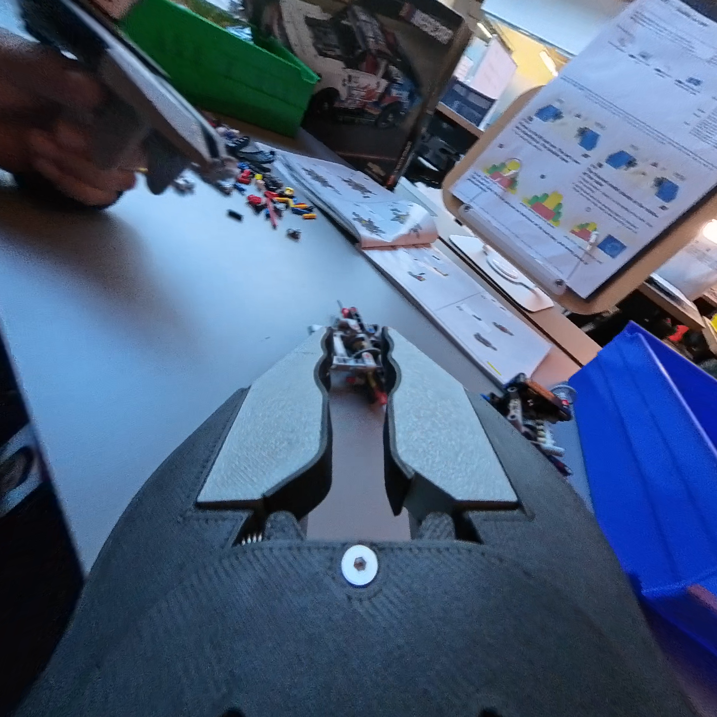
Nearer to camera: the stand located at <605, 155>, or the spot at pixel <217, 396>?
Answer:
spot at pixel <217, 396>
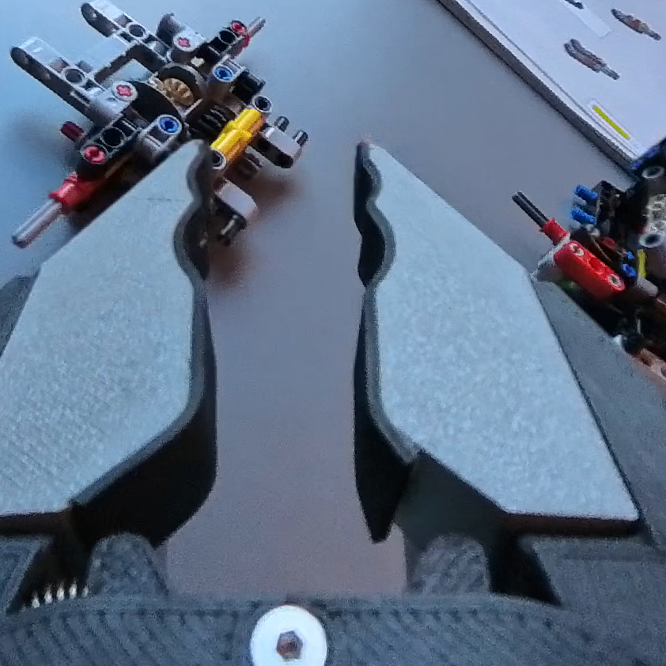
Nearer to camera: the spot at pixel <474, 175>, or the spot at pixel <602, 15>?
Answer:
spot at pixel <474, 175>
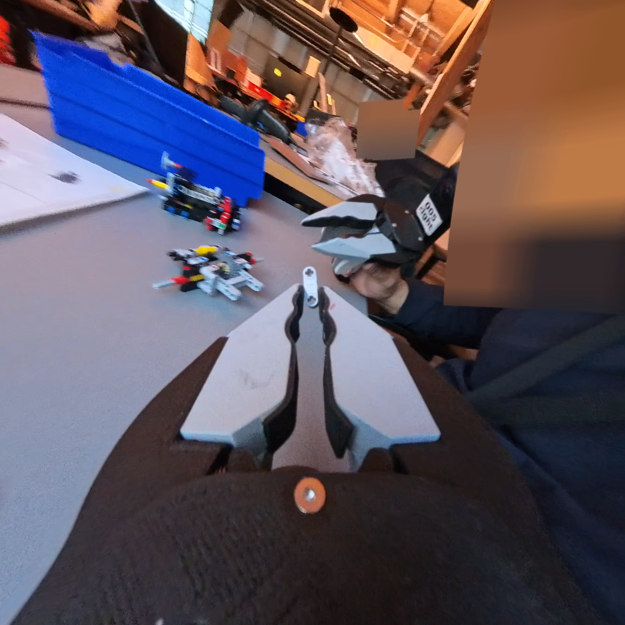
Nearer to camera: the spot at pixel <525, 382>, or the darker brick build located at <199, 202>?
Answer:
spot at pixel <525, 382>
